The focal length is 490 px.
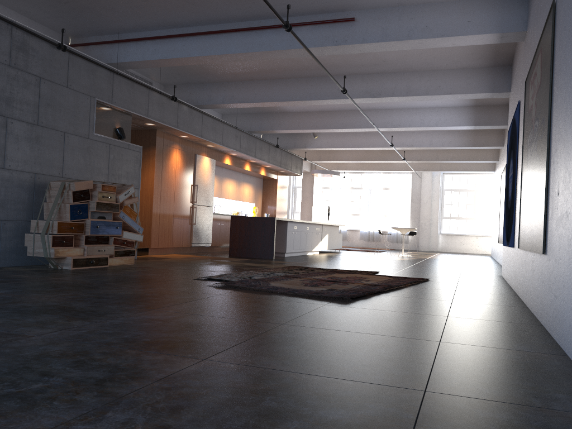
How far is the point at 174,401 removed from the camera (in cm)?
190

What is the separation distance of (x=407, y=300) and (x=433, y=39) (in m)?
3.91

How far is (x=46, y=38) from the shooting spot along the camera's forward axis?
23.3 ft

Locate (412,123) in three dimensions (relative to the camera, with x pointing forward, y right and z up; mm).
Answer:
(12718, 2709, 2626)

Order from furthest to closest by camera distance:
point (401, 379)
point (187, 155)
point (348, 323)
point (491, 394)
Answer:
point (187, 155), point (348, 323), point (401, 379), point (491, 394)

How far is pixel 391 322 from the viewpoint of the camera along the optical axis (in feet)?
12.6

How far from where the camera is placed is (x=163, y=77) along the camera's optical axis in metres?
11.1

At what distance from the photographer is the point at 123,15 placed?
787cm

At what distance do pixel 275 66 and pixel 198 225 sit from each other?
177 inches

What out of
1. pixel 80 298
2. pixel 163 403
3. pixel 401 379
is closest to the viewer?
pixel 163 403

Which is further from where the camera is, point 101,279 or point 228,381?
point 101,279

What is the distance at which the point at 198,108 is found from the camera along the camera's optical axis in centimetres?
1125

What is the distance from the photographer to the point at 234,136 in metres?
13.0

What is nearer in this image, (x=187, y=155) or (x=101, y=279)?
(x=101, y=279)

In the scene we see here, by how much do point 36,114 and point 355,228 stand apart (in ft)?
62.1

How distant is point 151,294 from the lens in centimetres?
479

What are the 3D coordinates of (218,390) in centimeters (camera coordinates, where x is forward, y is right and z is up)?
(206, -37, -69)

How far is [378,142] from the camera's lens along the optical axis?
15929 millimetres

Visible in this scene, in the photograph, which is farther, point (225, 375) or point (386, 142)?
point (386, 142)

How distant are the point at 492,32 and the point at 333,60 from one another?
3.47 m

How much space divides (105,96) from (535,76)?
6712 mm

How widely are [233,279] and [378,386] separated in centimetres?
426

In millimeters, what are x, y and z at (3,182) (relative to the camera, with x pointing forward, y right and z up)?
(6668, -4099, 571)
